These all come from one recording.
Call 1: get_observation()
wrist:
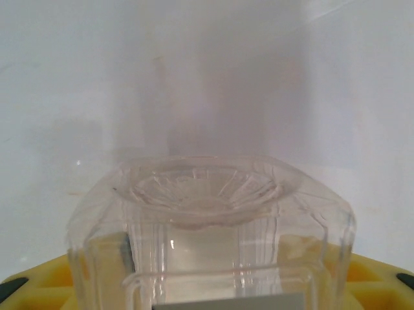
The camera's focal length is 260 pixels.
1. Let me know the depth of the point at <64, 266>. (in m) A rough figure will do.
0.07
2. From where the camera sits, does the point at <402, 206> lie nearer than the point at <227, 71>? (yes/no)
No.
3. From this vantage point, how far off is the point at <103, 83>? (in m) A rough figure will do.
0.12
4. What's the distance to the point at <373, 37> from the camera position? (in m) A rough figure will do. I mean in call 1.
0.22
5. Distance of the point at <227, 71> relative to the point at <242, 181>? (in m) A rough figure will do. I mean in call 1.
0.07
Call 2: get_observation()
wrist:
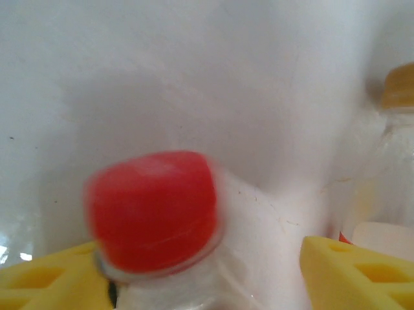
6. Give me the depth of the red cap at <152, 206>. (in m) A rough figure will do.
0.08
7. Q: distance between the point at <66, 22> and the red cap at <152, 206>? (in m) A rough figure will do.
0.06
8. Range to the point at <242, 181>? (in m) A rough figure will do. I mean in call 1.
0.16
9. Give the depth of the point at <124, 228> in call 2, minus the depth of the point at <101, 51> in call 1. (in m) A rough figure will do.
-0.05
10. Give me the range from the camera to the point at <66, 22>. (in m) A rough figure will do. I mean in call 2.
0.07
